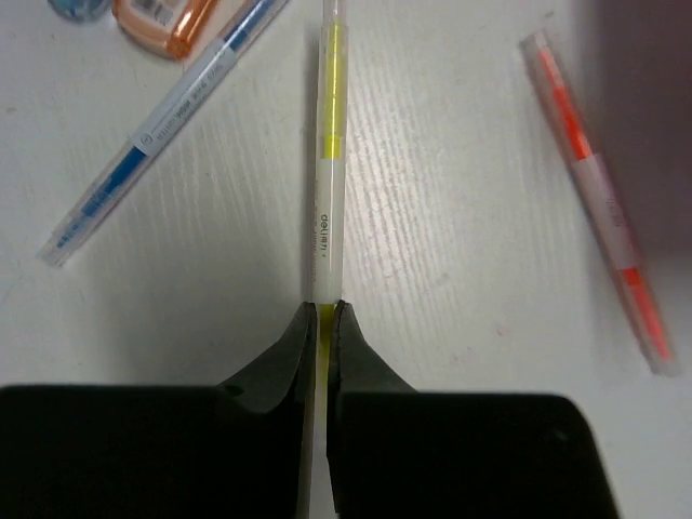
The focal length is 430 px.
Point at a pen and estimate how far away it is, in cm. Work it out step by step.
Location: (66, 240)
Edges: (149, 116), (173, 136)
Apparent size = √((173 - 149)² + (136 - 116)²) = 31 px
Real size ≈ 1.1 cm
Depth = focal length × real size / apparent size = 430 × 1.1 / 31 = 15.3 cm
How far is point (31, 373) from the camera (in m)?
0.158
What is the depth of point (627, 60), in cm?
17.1
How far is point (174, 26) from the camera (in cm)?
14.3
